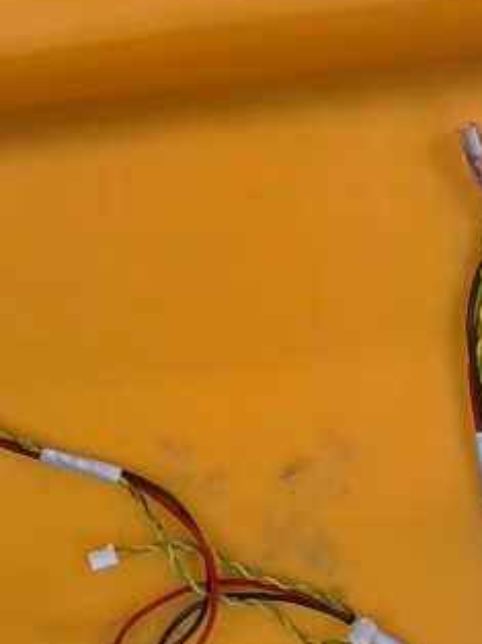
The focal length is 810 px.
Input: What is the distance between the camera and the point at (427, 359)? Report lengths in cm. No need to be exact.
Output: approx. 23cm
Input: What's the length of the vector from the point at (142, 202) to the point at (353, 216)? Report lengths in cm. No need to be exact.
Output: approx. 6cm
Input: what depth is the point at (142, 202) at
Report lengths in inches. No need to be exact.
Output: approx. 9in
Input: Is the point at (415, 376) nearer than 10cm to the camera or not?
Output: nope
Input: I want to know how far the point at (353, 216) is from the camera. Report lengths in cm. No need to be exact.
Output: approx. 22cm
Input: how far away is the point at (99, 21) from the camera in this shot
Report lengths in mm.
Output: approx. 151mm
